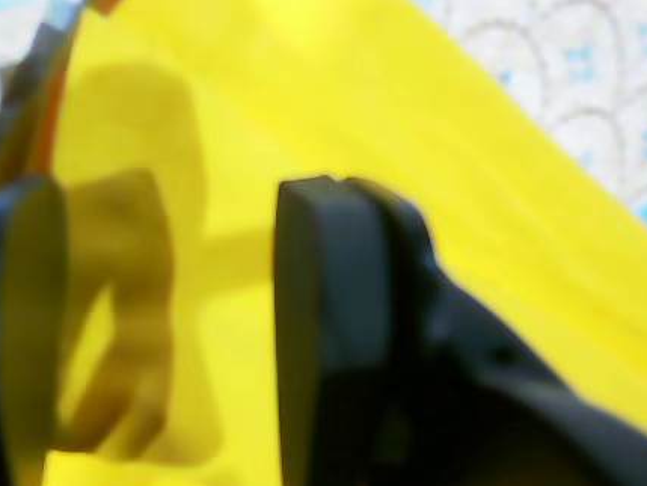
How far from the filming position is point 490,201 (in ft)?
0.676

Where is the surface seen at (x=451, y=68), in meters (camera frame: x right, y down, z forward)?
(0.027, -0.038, 0.191)

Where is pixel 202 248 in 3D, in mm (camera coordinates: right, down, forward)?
(-24, 1, 156)

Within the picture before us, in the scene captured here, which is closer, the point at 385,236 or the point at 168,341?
the point at 385,236

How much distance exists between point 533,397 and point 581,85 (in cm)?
16.5

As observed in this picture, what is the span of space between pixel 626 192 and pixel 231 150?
133 mm

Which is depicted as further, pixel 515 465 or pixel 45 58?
pixel 45 58

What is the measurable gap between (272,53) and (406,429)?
9.6cm

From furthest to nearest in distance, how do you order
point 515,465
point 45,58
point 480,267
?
point 480,267 → point 45,58 → point 515,465

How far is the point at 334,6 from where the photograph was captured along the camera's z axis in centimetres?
17.2

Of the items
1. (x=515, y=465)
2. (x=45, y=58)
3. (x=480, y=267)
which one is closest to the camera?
(x=515, y=465)

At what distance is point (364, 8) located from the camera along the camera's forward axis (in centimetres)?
17.6

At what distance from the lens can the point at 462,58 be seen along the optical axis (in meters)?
0.192

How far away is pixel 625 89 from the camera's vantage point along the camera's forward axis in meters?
0.238

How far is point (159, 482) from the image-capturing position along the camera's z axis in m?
0.171

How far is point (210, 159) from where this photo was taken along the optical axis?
15.6 centimetres

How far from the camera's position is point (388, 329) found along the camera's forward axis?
91 millimetres

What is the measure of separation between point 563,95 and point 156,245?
124mm

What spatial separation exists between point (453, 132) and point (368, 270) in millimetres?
109

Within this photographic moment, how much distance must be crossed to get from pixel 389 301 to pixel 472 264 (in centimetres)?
11.7

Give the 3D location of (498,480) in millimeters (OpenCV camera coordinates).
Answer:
(17, 23, 83)

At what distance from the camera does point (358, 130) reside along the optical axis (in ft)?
0.597
